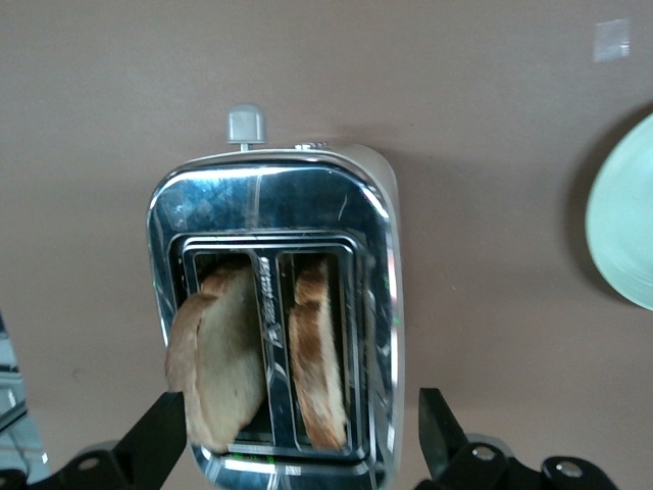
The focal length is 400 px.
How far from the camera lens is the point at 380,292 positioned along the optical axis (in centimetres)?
22.3

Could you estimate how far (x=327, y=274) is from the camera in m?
0.228

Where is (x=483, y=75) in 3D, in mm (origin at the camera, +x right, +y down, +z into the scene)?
(135, -153, 345)

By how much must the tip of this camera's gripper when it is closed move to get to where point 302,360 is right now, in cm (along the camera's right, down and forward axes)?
(-0.4, -0.3, 4.5)

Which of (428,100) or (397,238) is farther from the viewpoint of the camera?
(428,100)

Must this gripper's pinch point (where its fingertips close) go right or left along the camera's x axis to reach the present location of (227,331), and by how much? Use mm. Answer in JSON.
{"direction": "left", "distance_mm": 50}

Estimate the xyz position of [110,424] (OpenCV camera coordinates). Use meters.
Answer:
(-0.297, 0.237, 0.532)

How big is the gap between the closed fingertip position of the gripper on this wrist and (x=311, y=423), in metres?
0.071

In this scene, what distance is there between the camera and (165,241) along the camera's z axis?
0.235 metres

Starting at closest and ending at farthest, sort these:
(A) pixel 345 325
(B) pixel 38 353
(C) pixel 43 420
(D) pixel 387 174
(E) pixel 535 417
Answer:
(A) pixel 345 325
(D) pixel 387 174
(E) pixel 535 417
(B) pixel 38 353
(C) pixel 43 420

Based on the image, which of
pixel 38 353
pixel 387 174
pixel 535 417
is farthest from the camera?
pixel 38 353

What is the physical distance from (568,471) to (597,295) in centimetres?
35.4

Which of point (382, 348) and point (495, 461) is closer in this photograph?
point (495, 461)

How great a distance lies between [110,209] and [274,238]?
1.009 ft

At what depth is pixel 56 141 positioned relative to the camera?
0.425 metres

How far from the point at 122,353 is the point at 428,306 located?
37.8 centimetres

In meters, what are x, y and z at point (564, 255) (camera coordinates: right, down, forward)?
(0.226, 0.006, 0.378)

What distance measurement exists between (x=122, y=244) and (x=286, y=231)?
1.026ft

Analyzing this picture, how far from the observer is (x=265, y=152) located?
0.218m

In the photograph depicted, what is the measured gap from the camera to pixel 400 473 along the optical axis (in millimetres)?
481

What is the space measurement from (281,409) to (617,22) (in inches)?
15.67

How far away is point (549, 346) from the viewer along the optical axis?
0.406 metres

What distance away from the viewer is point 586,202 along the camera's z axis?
0.361 m

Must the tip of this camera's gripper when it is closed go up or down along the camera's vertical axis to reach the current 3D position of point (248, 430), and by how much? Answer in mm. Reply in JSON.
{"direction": "down", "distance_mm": 62}

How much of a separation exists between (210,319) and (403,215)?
0.232 meters

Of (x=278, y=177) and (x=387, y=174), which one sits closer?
(x=278, y=177)

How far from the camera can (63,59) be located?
0.398 m
